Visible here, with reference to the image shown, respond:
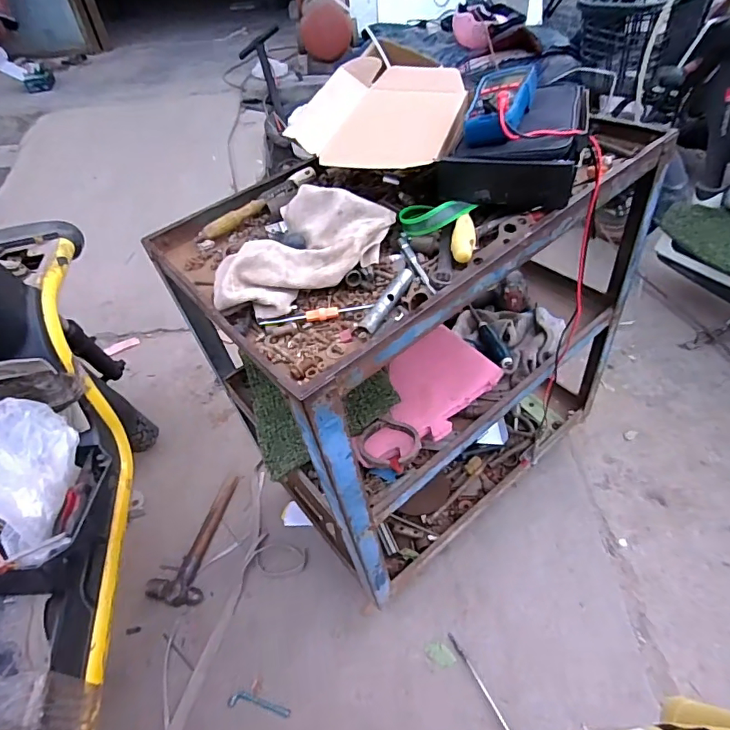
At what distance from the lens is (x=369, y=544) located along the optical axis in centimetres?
70.9

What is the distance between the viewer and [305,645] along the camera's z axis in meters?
0.929

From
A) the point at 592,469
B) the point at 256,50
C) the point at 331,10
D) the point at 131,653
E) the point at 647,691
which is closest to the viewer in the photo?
the point at 647,691

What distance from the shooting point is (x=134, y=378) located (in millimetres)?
1495

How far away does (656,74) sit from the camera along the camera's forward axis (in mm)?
1145

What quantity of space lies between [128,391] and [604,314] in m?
1.292

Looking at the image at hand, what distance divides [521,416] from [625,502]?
0.952ft

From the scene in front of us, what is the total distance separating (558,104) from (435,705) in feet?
3.142

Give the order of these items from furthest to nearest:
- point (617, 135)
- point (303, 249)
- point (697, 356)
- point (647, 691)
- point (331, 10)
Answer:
point (331, 10)
point (697, 356)
point (647, 691)
point (617, 135)
point (303, 249)

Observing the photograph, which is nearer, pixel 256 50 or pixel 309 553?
pixel 309 553

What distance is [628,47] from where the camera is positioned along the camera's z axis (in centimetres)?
117.9

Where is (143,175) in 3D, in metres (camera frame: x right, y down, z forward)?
(-0.895, -0.765, 1.951)

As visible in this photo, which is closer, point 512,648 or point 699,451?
point 512,648

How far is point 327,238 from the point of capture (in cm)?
58.5

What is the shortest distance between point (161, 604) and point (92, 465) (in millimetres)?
408

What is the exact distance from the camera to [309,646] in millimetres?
926

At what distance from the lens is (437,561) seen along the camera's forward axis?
1.021 metres

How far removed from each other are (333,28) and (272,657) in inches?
86.81

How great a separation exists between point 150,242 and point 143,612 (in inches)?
29.90

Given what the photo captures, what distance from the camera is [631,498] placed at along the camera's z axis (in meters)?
1.067

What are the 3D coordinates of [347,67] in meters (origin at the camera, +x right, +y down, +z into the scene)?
(-0.028, -0.462, 0.752)

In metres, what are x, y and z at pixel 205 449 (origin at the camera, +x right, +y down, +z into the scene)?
(-0.416, 0.221, 1.257)

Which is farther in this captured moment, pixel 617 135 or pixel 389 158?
pixel 617 135
